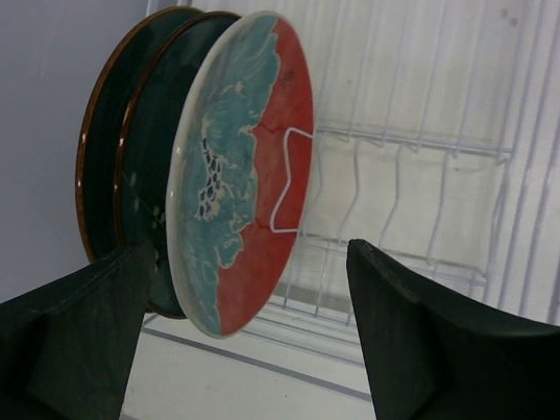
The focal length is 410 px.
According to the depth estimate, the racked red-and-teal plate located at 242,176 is 27.1 centimetres from the camera.
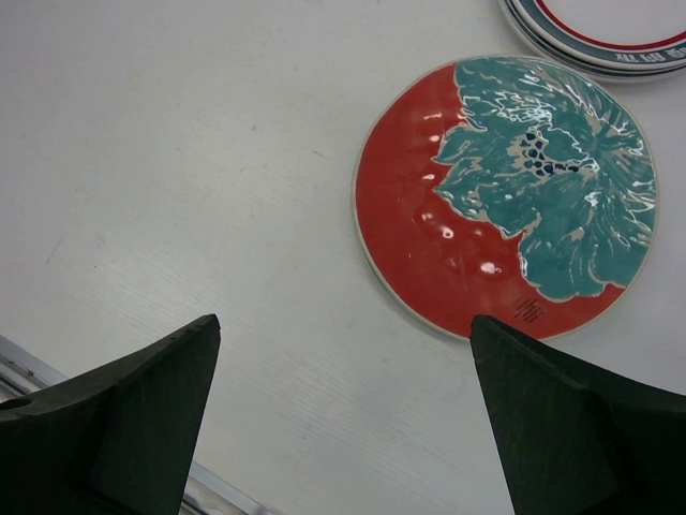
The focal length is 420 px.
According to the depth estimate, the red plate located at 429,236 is 31.1 centimetres from the camera.
